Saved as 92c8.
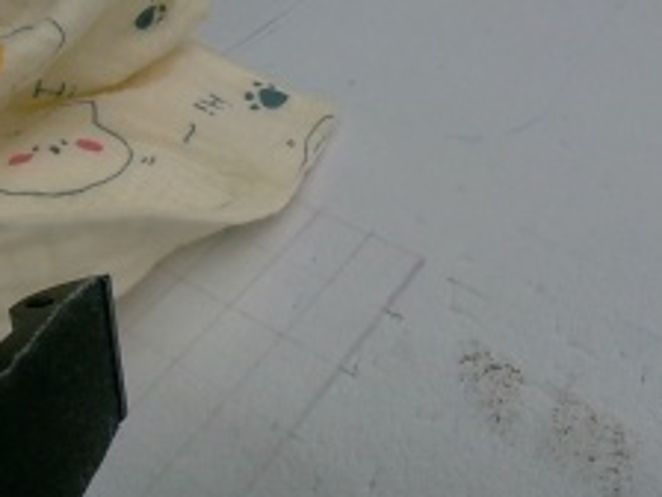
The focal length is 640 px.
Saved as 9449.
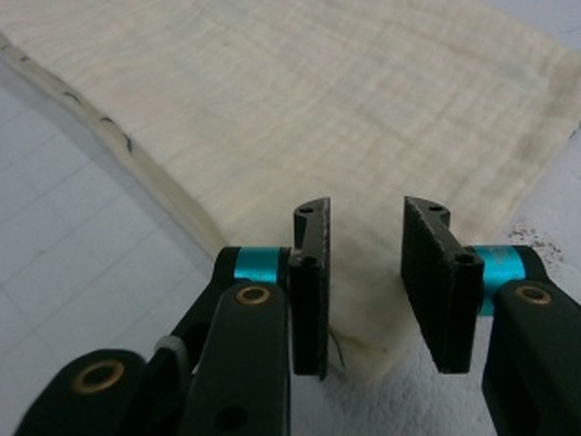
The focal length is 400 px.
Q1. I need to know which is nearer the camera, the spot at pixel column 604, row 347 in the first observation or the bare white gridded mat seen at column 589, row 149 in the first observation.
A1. The spot at pixel column 604, row 347 in the first observation

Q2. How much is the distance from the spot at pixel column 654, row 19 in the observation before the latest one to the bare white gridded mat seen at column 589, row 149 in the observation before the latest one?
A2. About 11.2 centimeters

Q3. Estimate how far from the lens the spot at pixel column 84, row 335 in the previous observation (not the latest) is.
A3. About 8.8 centimeters

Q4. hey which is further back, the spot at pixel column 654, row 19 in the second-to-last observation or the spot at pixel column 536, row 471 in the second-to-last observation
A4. The spot at pixel column 654, row 19 in the second-to-last observation

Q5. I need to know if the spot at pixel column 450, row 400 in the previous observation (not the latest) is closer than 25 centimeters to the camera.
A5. Yes

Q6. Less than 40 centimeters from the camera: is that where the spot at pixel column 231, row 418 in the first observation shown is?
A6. Yes

